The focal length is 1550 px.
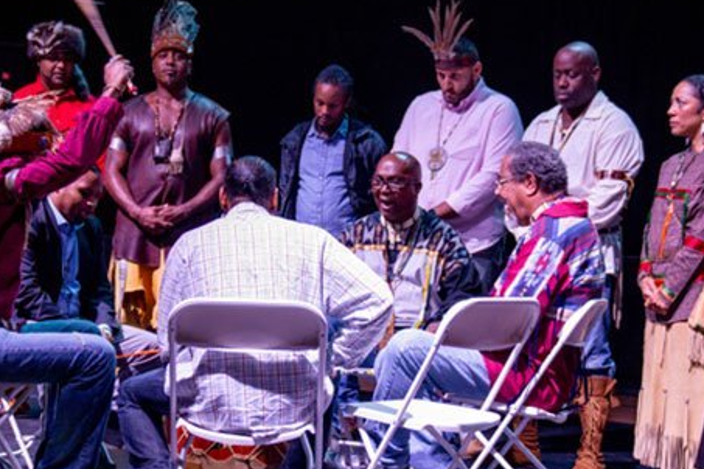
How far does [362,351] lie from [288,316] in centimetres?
52

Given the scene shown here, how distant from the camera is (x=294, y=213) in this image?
721cm

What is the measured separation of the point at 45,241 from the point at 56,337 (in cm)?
92

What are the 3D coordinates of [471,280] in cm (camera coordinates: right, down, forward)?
(43, 16, 552)

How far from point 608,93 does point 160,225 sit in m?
3.02

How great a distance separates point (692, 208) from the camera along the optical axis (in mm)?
5261

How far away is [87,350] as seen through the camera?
15.5 ft

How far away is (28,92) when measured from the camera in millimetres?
6831

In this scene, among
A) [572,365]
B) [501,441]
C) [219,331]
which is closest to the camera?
[219,331]

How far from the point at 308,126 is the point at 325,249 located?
287 centimetres

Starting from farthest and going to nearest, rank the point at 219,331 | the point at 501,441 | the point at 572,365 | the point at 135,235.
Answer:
the point at 135,235 → the point at 501,441 → the point at 572,365 → the point at 219,331

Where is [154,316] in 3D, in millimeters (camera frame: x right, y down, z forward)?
(-856, 355, 6769)

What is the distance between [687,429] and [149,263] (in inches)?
102

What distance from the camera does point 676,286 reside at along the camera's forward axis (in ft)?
17.2

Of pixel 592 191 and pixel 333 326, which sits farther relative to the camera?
pixel 592 191

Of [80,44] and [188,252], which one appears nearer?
[188,252]

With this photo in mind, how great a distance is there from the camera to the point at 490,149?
6440 mm

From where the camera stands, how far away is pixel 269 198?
4361 millimetres

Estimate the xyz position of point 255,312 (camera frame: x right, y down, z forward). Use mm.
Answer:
(-239, 195, 3861)

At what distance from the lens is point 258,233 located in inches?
168

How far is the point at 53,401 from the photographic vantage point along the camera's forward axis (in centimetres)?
491

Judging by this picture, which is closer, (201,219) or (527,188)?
(527,188)

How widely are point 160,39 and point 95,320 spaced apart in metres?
1.62
